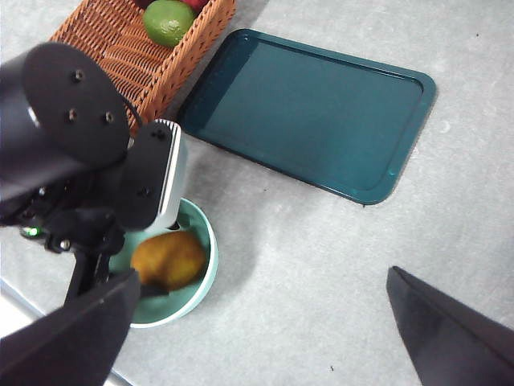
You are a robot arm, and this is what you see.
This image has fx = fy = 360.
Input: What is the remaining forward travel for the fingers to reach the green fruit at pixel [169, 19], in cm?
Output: ~37.9 cm.
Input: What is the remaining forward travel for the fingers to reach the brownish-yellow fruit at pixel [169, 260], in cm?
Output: ~18.2 cm.
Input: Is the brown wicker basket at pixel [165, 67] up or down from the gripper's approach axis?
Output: Up.
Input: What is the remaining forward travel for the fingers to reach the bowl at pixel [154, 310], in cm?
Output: ~16.7 cm.
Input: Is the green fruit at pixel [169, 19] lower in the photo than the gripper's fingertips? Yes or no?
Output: No.
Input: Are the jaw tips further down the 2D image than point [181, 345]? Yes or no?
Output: No.
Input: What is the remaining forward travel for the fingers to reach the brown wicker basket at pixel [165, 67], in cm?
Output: ~32.4 cm.
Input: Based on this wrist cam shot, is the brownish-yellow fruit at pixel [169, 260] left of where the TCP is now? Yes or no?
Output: Yes.
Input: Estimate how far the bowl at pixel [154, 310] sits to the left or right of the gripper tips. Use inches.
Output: 3.9 in left.
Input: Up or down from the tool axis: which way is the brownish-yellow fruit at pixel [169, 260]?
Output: Down.
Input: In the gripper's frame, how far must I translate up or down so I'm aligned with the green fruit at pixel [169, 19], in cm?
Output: 10.7 cm up.
